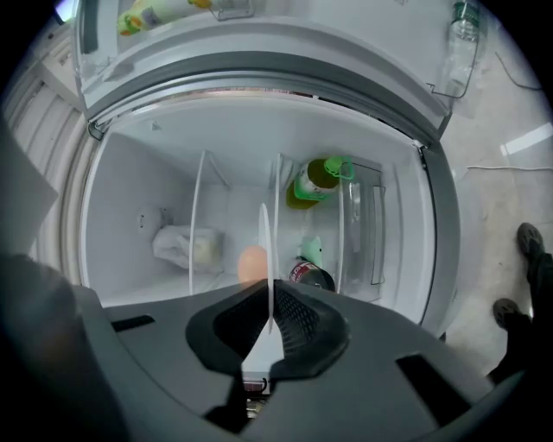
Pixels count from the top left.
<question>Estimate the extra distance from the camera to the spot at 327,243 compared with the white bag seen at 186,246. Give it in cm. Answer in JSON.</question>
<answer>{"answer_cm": 20.9}</answer>
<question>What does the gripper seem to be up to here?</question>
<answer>It seems to be reaching into an open refrigerator to handle something inside.</answer>
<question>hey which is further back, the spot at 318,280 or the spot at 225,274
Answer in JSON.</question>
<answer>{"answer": "spot at 225,274"}</answer>
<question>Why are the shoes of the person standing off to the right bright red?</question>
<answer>They're dark, not red.</answer>
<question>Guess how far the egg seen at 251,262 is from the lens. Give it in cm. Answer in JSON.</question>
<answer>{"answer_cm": 14.5}</answer>
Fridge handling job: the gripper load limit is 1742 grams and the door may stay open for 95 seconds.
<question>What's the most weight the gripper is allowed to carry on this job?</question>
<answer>The gripper load limit is 1742 grams.</answer>
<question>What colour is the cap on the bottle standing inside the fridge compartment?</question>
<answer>Bright green</answer>
